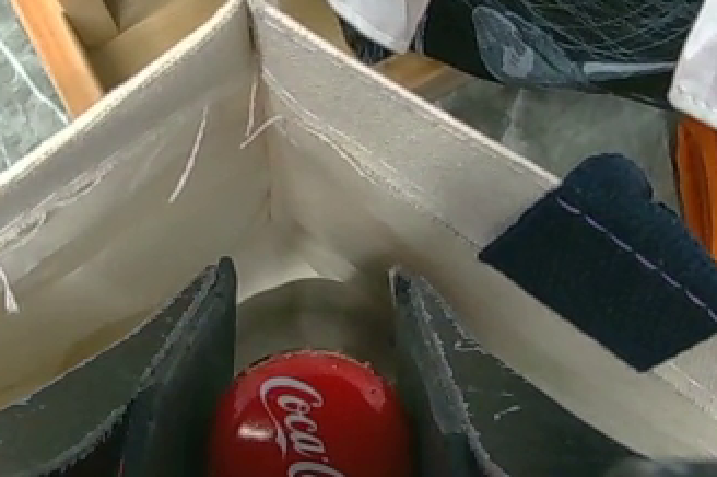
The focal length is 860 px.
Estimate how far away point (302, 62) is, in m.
0.146
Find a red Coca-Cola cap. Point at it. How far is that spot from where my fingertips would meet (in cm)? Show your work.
Where the fingertips would meet: at (319, 291), depth ~ 14.9 cm
Red Coca-Cola cap: at (309, 467), depth ~ 10.5 cm
Ahead = object depth - fingertip depth = 10.5 - 14.9 = -4.4 cm
Right of the fingertips ~ 0.0 cm
Down from the fingertips ~ 1.6 cm
Distance = sqrt(ahead**2 + right**2 + down**2) = sqrt((-4.4)**2 + 0.0**2 + 1.6**2) = 4.7 cm
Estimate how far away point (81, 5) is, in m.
0.353
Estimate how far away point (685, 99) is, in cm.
21.4
